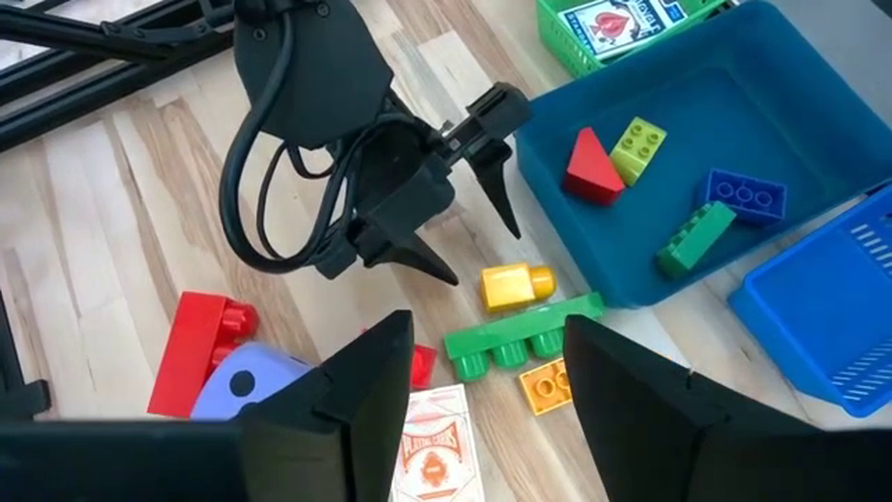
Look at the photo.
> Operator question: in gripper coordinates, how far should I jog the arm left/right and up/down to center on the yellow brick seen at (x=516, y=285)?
Right by 0.045 meters / down by 0.094 meters.
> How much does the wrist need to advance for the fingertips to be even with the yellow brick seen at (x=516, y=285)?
0.232 meters.
